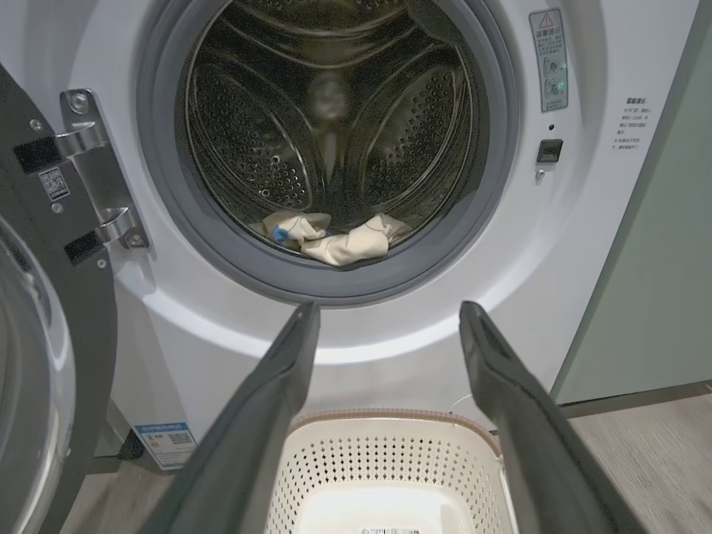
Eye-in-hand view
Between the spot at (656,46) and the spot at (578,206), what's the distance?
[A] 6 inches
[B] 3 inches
[A] 6 inches
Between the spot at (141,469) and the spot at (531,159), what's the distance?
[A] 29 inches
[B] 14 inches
[A] 29 inches
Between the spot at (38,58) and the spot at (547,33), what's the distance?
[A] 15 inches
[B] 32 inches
[A] 15 inches
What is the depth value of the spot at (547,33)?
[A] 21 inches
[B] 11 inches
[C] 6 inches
[B] 11 inches
